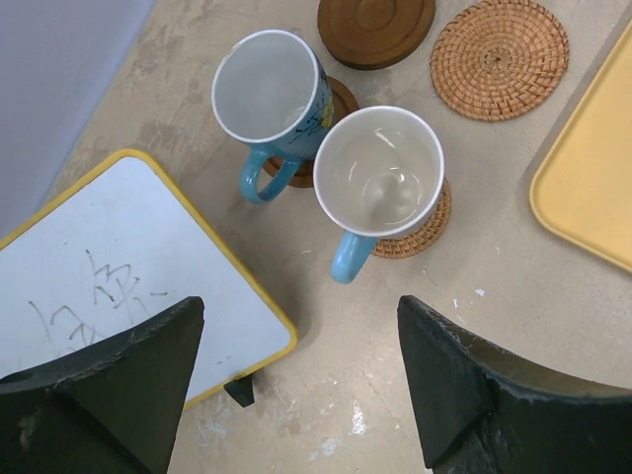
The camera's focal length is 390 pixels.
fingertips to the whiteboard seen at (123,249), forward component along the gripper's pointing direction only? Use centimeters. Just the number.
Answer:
11.5
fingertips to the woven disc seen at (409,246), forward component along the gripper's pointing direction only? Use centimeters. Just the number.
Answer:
14.0
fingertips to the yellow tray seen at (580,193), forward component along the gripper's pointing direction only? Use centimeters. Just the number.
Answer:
14.6
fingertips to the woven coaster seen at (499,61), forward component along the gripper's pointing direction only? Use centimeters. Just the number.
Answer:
24.7
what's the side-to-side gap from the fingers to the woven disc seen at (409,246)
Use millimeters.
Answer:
right: 86
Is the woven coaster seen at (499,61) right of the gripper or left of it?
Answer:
right
